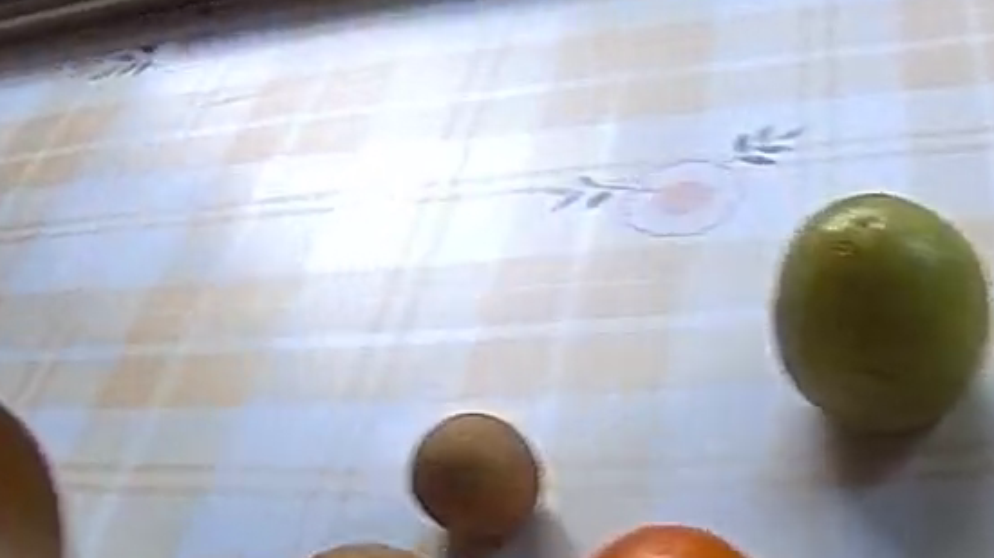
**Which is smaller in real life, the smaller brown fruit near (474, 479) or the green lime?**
smaller brown fruit

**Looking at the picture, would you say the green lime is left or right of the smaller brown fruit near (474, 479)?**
right

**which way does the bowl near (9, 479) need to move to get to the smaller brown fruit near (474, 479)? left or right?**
right

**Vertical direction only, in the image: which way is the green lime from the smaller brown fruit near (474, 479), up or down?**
up

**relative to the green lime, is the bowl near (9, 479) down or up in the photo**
down

